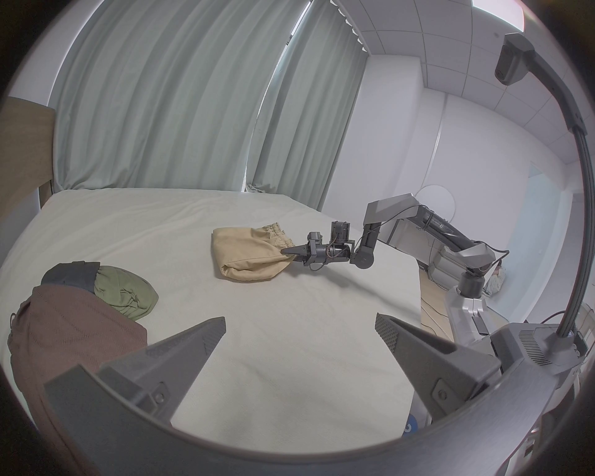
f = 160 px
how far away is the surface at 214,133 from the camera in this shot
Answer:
95.7 cm
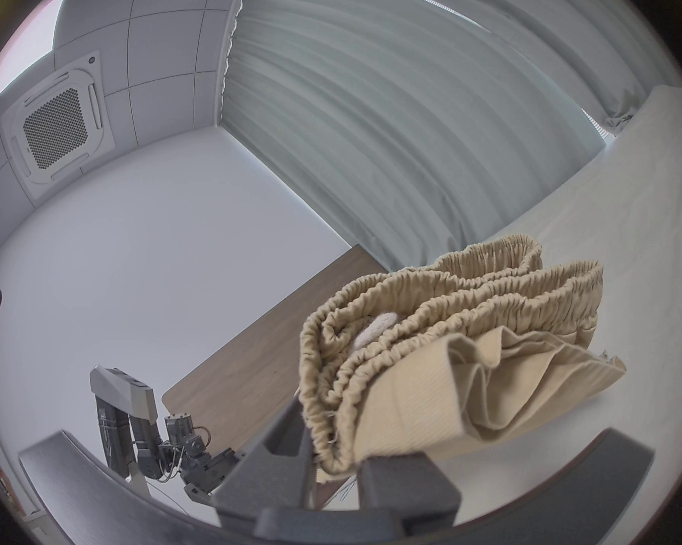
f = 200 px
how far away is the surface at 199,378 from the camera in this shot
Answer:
70.1 cm
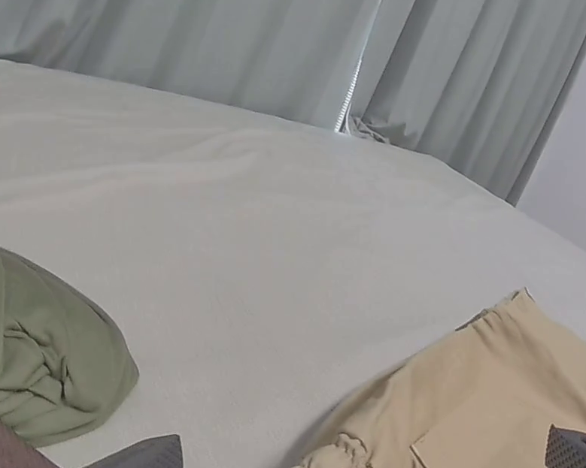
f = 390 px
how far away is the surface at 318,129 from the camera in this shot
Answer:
127.8 cm
